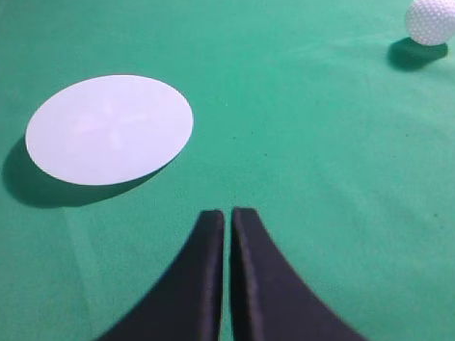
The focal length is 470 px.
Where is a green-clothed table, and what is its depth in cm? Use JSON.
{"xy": [298, 127], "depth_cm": 32.5}
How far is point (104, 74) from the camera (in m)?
0.414
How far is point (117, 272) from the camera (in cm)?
25.9
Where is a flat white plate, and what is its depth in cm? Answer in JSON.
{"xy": [110, 130], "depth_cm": 34.2}
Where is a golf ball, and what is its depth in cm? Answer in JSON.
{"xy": [433, 18], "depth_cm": 34.9}
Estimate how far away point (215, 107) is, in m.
0.356
